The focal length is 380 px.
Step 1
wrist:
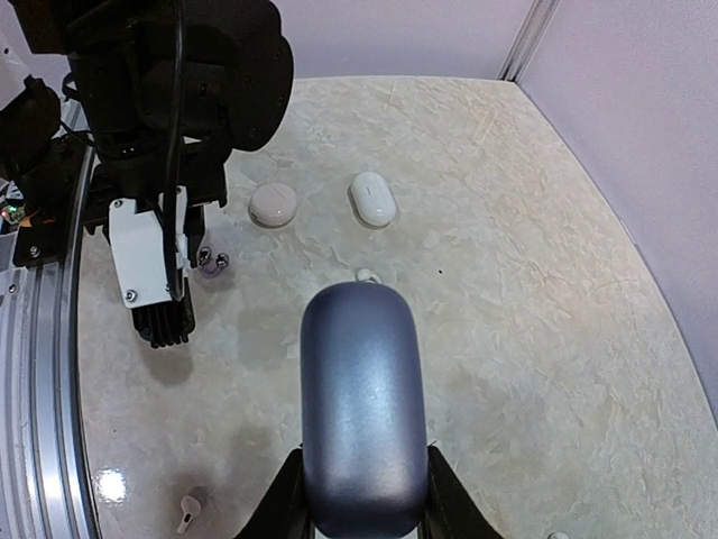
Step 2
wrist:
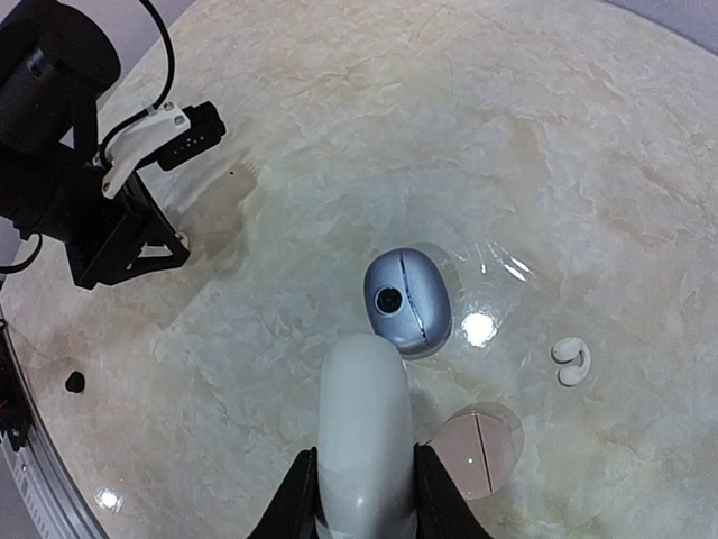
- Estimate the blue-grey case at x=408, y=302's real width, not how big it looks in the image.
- Roughly 4.7 centimetres
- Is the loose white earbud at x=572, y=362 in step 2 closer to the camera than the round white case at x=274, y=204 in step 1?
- Yes
